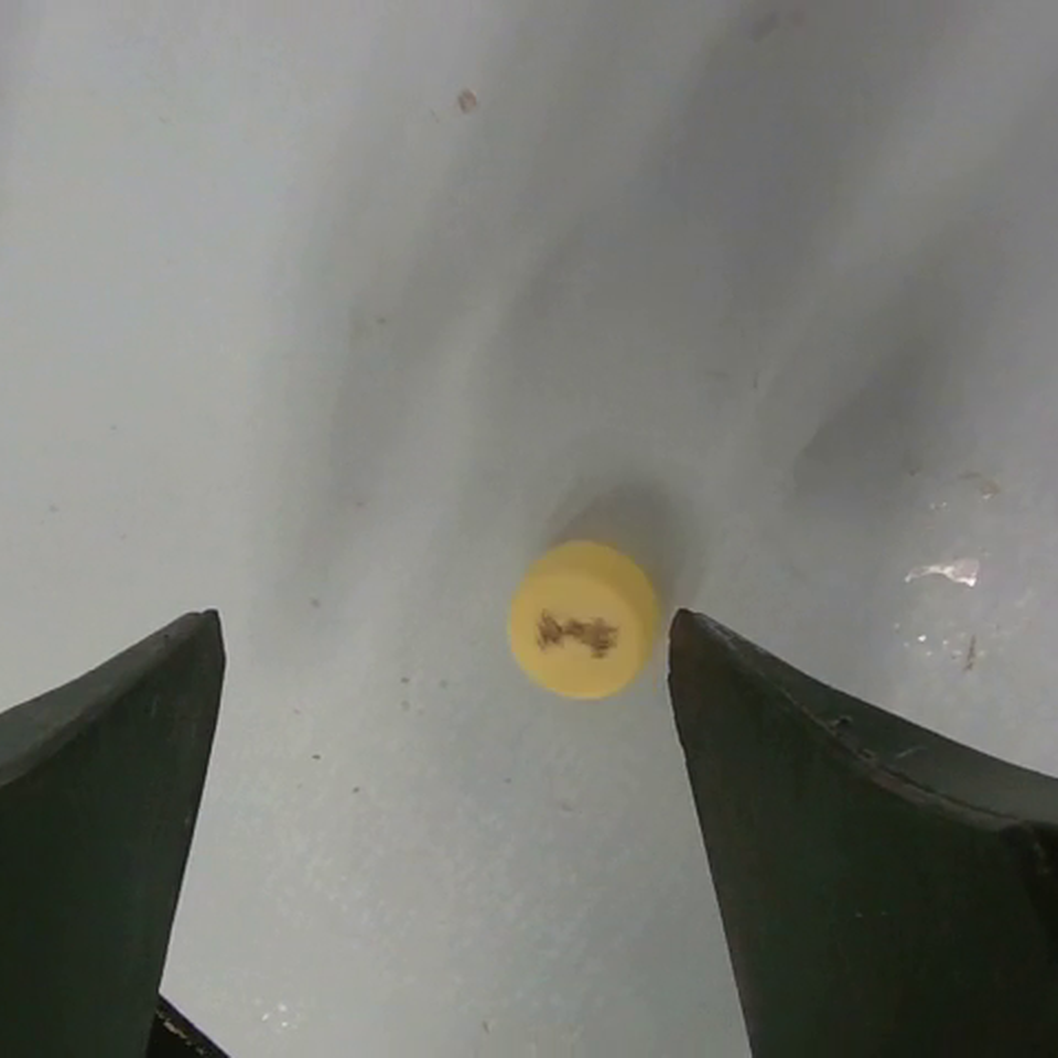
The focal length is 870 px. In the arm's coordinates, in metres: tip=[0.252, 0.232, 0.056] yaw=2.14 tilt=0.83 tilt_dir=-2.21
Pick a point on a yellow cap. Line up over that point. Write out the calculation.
Yellow cap: at (585, 611)
Going straight down, the gripper lands at: (514, 588)
Gap right in the image ≈ 0.018 m
Gap up in the image ≈ -0.002 m
Image right, in the arm's axes = (cos(yaw), sin(yaw)) = (cos(2.14), sin(2.14)) = (-0.539, 0.842)
Image up, in the arm's axes = (-sin(yaw), cos(yaw)) = (-0.842, -0.539)
Move = gap right * image right + gap up * image up = 0.018 * (-0.539, 0.842) + (-0.002) * (-0.842, -0.539) = (-0.008, 0.016) m
Target = tip + move = (0.252, 0.232) + (-0.008, 0.016) = (0.244, 0.248) m
Distance to move = sqrt((-0.008)^2 + 0.016^2) = 0.018 m
Lined up already (within 0.02 m)? 0.018 < 0.02, so yes
